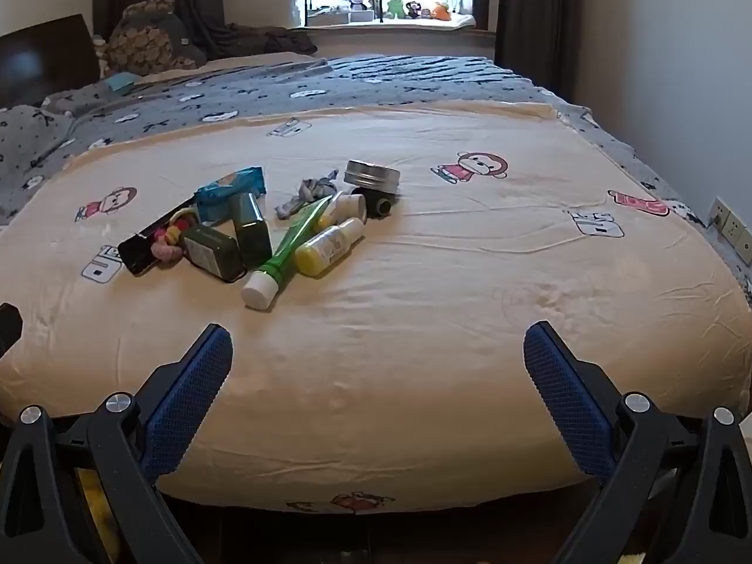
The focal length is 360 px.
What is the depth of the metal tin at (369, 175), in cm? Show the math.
Actual span: about 6.3 cm
Edge pixels: (345, 170), (398, 182)
Span in the image = sqrt((398 - 345)^2 + (182 - 170)^2) = 54 px
Distance = focal length * actual span / span in the image = 360 * 6.3 / 54 = 42.0 cm
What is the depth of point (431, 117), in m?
0.680
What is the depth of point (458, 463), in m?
0.226
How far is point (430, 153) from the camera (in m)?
0.554
